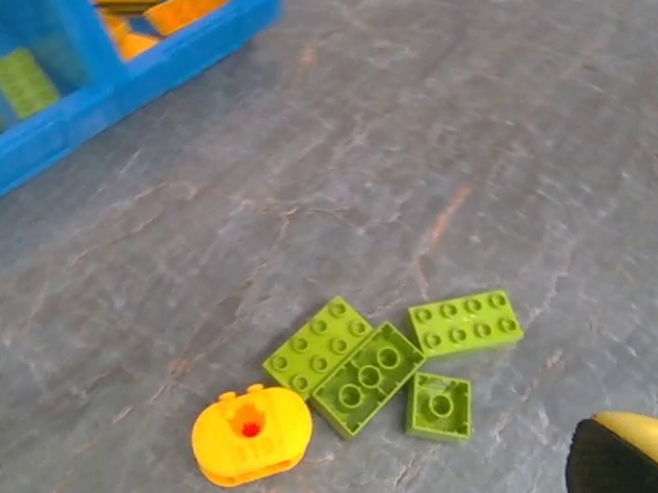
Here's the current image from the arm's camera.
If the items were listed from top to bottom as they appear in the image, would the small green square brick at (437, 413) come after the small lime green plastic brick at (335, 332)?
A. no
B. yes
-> B. yes
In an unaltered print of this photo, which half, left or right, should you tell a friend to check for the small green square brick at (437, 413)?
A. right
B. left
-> A. right
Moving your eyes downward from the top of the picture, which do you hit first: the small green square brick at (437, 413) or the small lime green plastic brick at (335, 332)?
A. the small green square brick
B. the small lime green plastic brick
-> B. the small lime green plastic brick
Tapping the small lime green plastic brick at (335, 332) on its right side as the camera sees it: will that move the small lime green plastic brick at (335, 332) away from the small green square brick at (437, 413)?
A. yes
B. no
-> A. yes
